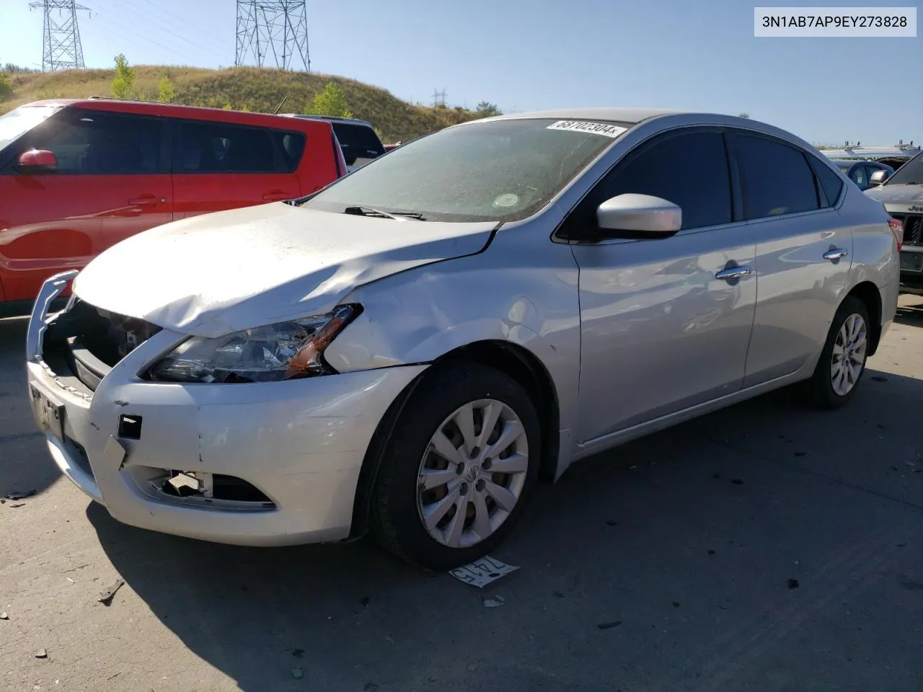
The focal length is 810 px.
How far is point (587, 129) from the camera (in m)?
3.639
